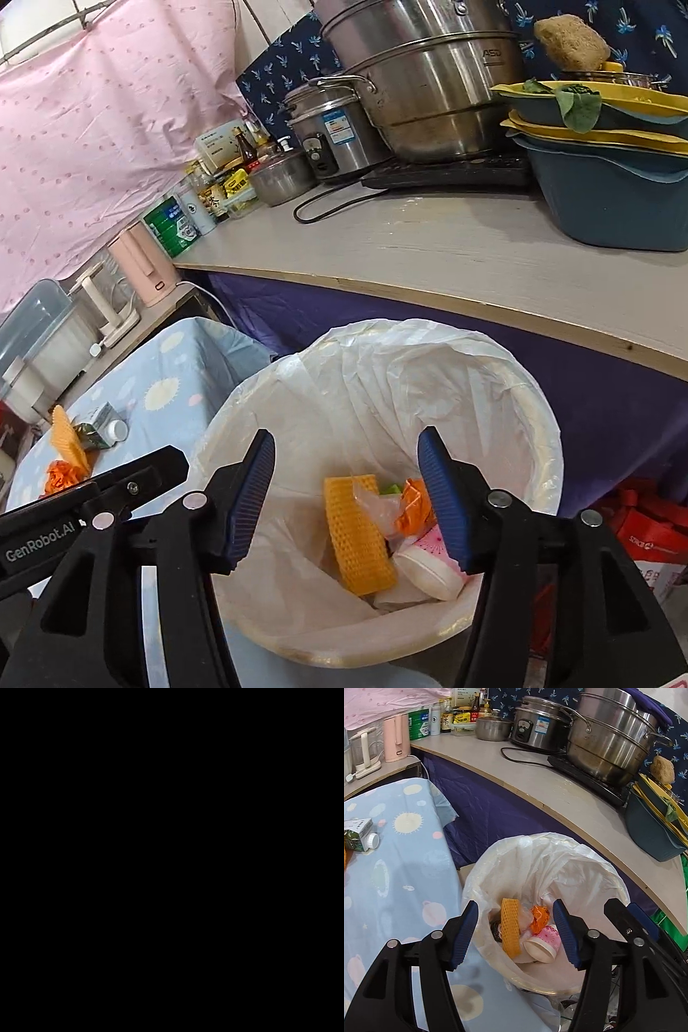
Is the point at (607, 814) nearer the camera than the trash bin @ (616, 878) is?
nope
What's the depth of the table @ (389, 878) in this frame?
7.6 inches
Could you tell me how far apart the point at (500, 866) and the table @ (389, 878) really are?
7.1 inches
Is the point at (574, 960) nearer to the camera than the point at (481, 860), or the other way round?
the point at (574, 960)
